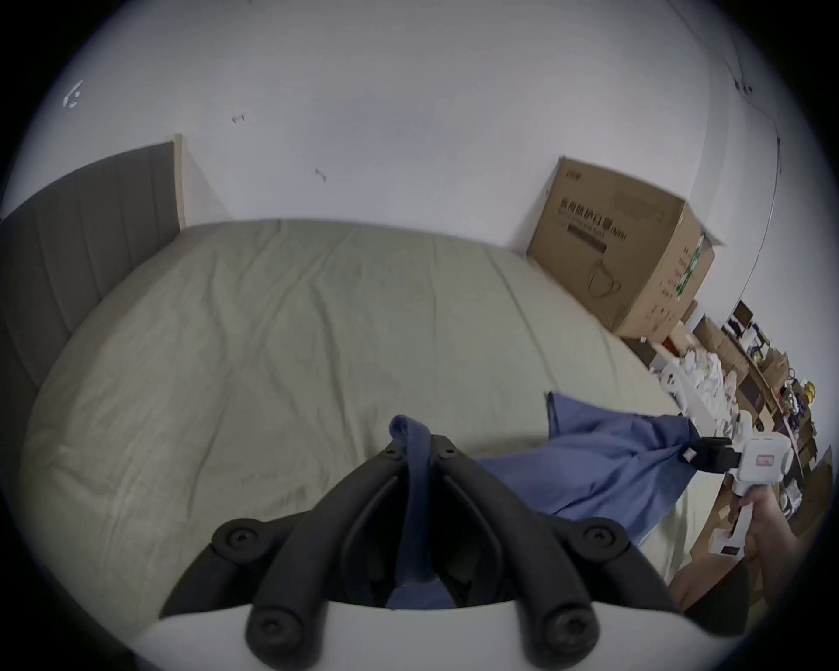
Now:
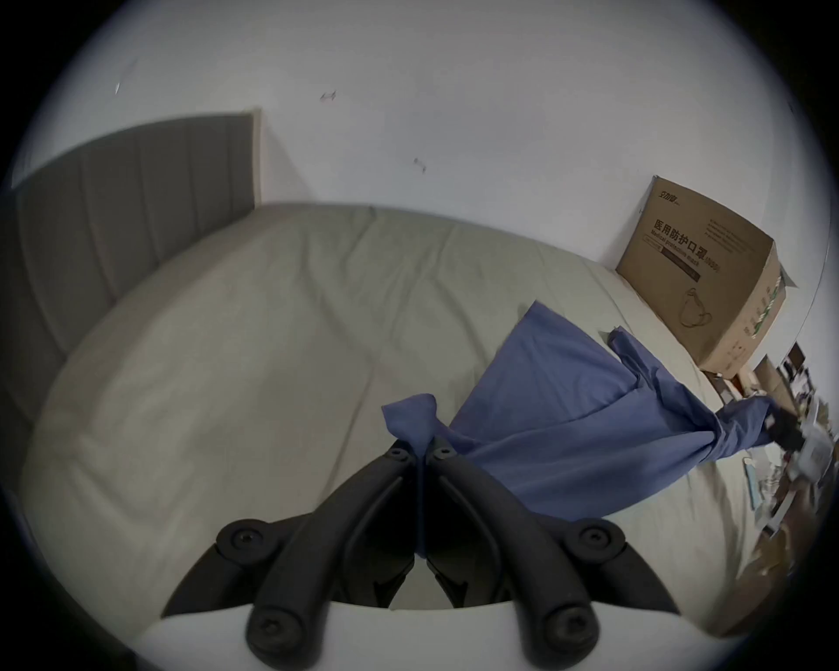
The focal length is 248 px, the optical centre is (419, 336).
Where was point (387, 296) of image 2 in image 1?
[266, 304]
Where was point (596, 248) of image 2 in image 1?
[503, 233]
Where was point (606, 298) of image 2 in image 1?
[499, 280]
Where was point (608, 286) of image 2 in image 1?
[509, 268]
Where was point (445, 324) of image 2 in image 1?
[306, 322]
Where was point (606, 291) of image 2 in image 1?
[502, 273]
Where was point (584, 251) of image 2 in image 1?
[491, 237]
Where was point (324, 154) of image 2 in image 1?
[237, 175]
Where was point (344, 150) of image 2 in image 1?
[253, 169]
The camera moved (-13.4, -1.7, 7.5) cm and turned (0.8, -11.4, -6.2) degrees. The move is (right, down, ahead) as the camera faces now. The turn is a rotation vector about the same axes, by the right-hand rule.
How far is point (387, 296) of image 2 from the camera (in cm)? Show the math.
Match in image 1: (266, 304)
Lens distortion: too large to triangulate
Depth by eye ~ 35.1 cm
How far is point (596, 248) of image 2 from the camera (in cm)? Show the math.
Match in image 1: (503, 233)
Lens distortion: too large to triangulate
Depth by eye ~ 83.1 cm
